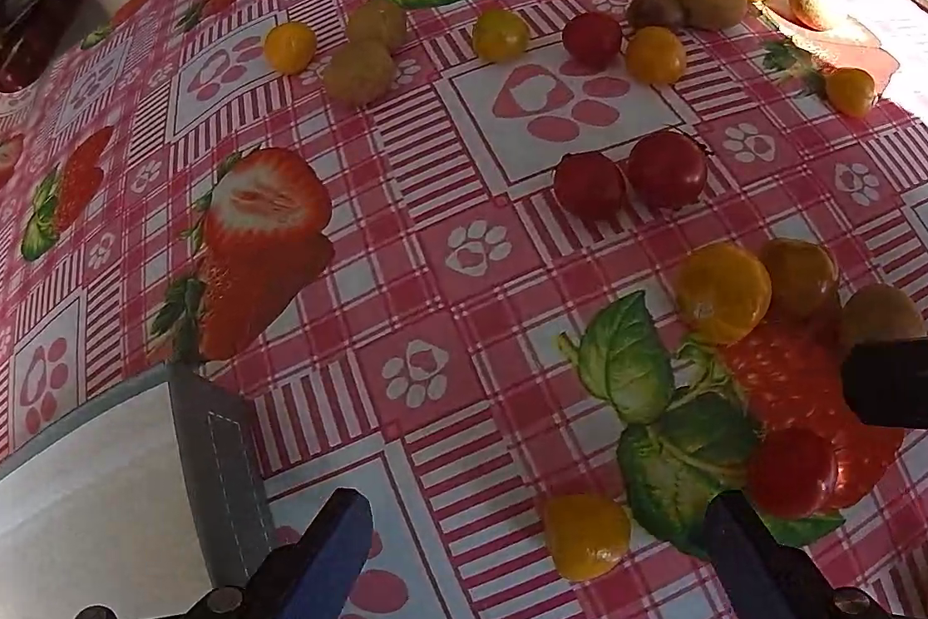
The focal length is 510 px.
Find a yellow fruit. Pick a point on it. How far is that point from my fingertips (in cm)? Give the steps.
Where the fingertips would meet: at (535, 491), depth ≈ 13.1 cm
Yellow fruit: at (589, 531), depth ≈ 10.6 cm
Forward = object depth - fingertip depth = 10.6 - 13.1 = -2.5 cm
Right of the fingertips ≈ 1.2 cm
Down from the fingertips ≈ 0.3 cm
Total distance = √(forward² + right² + down²) = √((-2.5)² + 1.2² + 0.3²) = 2.8 cm
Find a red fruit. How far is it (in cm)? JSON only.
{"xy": [667, 163], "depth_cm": 13.1}
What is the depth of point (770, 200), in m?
0.144
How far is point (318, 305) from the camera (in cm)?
14.6
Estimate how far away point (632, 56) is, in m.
0.154
